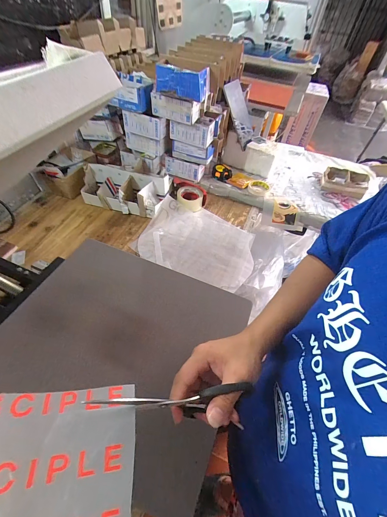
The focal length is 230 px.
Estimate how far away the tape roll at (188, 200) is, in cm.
91.6
